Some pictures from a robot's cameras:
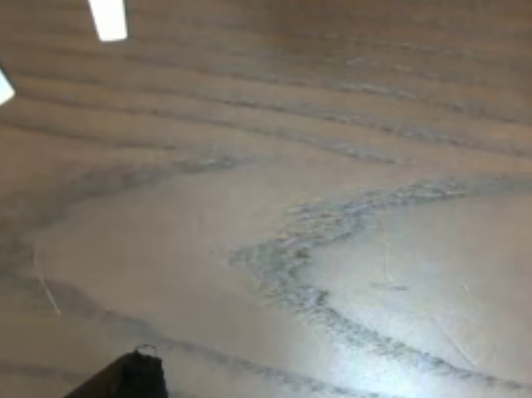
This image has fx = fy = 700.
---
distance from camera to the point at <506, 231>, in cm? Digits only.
20.9
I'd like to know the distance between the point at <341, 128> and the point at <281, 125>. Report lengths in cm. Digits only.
1.8
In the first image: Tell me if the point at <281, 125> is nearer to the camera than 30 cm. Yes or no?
Yes
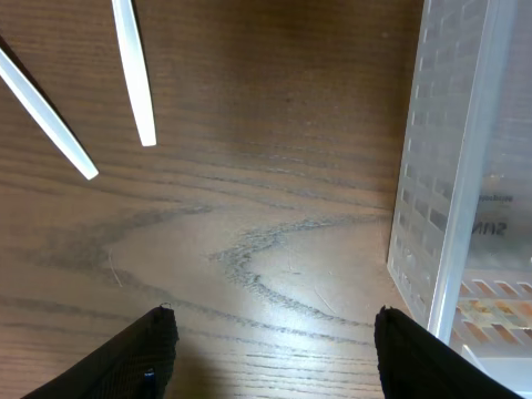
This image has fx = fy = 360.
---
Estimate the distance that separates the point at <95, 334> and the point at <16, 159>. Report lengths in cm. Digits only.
11.6
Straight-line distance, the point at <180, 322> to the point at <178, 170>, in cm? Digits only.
9.6
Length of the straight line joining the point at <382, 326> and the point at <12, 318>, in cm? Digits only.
23.8
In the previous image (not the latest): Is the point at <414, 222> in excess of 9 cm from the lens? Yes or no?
Yes
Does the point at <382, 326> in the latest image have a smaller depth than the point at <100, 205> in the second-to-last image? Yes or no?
Yes
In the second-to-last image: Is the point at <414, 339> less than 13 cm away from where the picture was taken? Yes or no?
No
